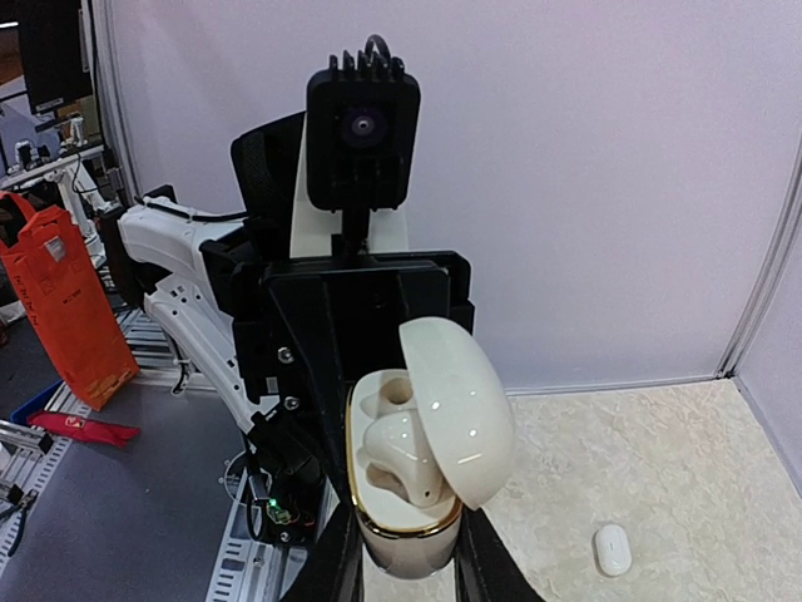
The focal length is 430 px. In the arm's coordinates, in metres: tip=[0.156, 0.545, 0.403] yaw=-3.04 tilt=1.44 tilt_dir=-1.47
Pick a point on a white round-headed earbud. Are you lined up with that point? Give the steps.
White round-headed earbud: pixel (396, 445)
Going straight down, the gripper lands at: (407, 520)
Error right in the image: about -0.001 m
Error up in the image: about 0.000 m
Image right, in the arm's axes = (cos(yaw), sin(yaw)) = (cos(-3.04), sin(-3.04)) = (-0.995, -0.101)
Image up, in the arm's axes = (-sin(yaw), cos(yaw)) = (0.101, -0.995)
Move = error right * image right + error up * image up = -0.001 * (-0.995, -0.101) + 0.000 * (0.101, -0.995) = (0.001, 0.000) m
Goal = tip + move = (0.156, 0.545) + (0.001, 0.000) = (0.157, 0.545) m
Length of the move = sqrt(0.001^2 + 0.000^2) = 0.001 m
Lined up (within 0.02 m)? 0.001 < 0.02, so yes
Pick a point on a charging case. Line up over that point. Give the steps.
Charging case: pixel (449, 383)
Going straight down, the gripper lands at: (407, 520)
Error right in the image: about 0.009 m
Error up in the image: about 0.008 m
Image right, in the arm's axes = (cos(yaw), sin(yaw)) = (cos(-3.04), sin(-3.04)) = (-0.995, -0.101)
Image up, in the arm's axes = (-sin(yaw), cos(yaw)) = (0.101, -0.995)
Move = error right * image right + error up * image up = 0.009 * (-0.995, -0.101) + 0.008 * (0.101, -0.995) = (-0.008, -0.009) m
Goal = tip + move = (0.156, 0.545) + (-0.008, -0.009) = (0.148, 0.536) m
Length of the move = sqrt((-0.008)^2 + (-0.009)^2) = 0.012 m
Lined up before moving (within 0.02 m)? 0.012 < 0.02, so yes
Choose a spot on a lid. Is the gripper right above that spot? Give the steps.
Lid: pixel (464, 406)
Going straight down, the gripper lands at: (407, 520)
Error right in the image: about 0.011 m
Error up in the image: about 0.003 m
Image right, in the arm's axes = (cos(yaw), sin(yaw)) = (cos(-3.04), sin(-3.04)) = (-0.995, -0.101)
Image up, in the arm's axes = (-sin(yaw), cos(yaw)) = (0.101, -0.995)
Move = error right * image right + error up * image up = 0.011 * (-0.995, -0.101) + 0.003 * (0.101, -0.995) = (-0.011, -0.004) m
Goal = tip + move = (0.156, 0.545) + (-0.011, -0.004) = (0.145, 0.541) m
Length of the move = sqrt((-0.011)^2 + (-0.004)^2) = 0.012 m
Lined up (within 0.02 m)? 0.012 < 0.02, so yes
